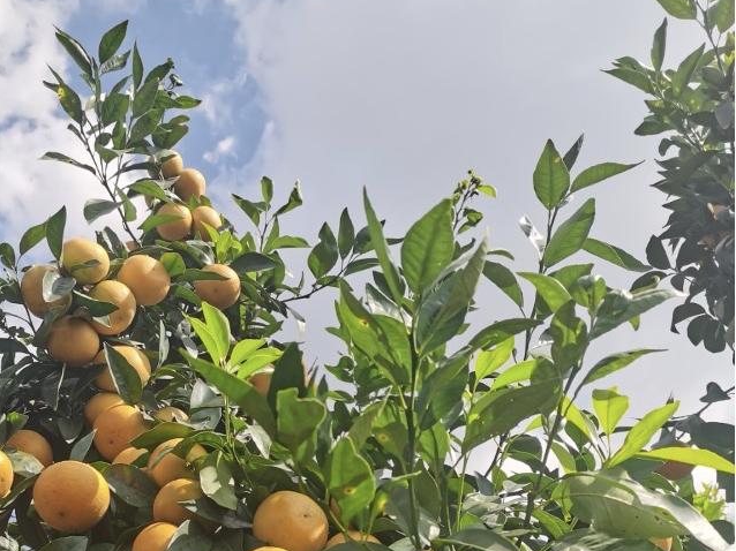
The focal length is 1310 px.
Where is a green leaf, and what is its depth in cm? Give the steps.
Position in the image: (428, 247)
Endpoints: (413, 291), (445, 198)
Size in the image = √((445 − 413)² + (291 − 198)²) = 98 px
Physical size ≈ 6.6 cm
Distance = focal length × physical size / size in the image = 1310 × 6.6 / 98 = 88.2 cm
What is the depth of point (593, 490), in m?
0.960
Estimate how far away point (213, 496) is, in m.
1.113
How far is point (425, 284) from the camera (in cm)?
90.1
